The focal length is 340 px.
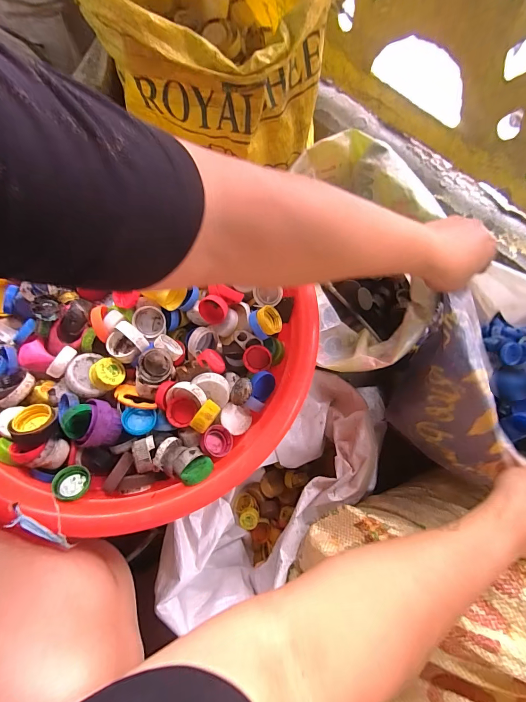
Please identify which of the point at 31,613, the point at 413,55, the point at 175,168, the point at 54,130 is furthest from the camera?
the point at 413,55

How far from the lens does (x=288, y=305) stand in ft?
1.205

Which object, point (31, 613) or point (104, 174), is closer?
point (104, 174)

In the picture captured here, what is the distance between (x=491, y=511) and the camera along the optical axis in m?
0.289

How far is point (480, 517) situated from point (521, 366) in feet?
1.075

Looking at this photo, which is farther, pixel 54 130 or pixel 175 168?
pixel 175 168

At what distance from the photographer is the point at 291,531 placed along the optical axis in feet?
1.445

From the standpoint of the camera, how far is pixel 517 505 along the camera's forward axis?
28.9 cm

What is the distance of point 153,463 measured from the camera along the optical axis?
0.310 m

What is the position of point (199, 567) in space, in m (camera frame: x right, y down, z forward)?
(-0.084, 0.285, 0.448)

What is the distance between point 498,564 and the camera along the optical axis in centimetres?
26.1

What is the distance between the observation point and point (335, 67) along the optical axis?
22.86 inches

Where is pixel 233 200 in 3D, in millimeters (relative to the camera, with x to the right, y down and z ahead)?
(-16, -82, 186)

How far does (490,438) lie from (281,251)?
293mm

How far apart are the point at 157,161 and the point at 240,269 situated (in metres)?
0.080

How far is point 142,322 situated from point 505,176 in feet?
1.878

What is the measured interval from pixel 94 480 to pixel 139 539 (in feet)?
1.122

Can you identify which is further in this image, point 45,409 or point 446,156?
point 446,156

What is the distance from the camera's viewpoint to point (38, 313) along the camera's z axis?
0.339 m

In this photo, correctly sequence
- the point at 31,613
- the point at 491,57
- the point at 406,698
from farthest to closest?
1. the point at 491,57
2. the point at 406,698
3. the point at 31,613

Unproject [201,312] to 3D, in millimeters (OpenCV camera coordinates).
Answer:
(-65, -41, 362)

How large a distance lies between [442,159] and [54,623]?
30.21 inches

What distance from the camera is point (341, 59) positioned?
1.847 feet
